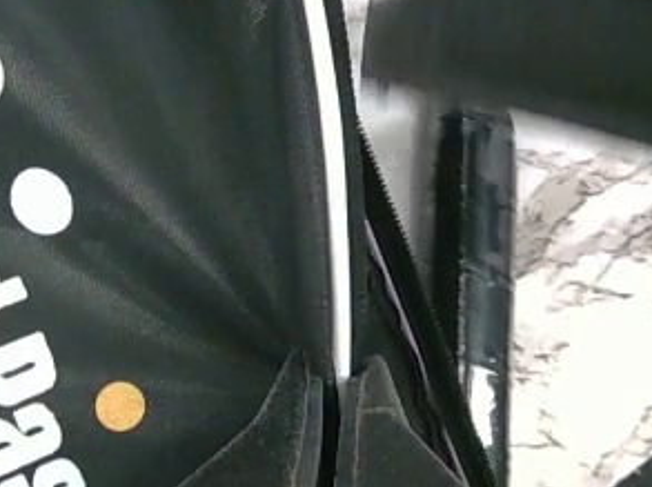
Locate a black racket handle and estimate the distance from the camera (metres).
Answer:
(475, 256), 0.231 metres

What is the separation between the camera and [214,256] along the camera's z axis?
15.2 centimetres

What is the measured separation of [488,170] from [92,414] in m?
0.129

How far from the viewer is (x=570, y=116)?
0.118m

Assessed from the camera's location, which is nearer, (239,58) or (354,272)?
(354,272)

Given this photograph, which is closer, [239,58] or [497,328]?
[239,58]

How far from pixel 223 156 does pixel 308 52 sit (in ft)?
0.084

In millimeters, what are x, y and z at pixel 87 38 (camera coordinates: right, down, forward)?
(-41, -35, 155)

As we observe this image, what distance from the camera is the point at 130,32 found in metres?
0.154

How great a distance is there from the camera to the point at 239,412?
0.154m

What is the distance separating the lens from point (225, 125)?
0.150 m

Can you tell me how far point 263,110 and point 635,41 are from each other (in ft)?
0.202

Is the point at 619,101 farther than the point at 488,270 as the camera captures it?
No

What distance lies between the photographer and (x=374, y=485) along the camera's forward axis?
89 mm

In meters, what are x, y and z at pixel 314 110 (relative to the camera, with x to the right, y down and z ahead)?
(-0.002, -0.020, 0.134)

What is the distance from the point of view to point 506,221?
9.47 inches

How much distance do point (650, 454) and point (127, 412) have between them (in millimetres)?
180

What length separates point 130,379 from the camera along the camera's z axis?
15.4 centimetres
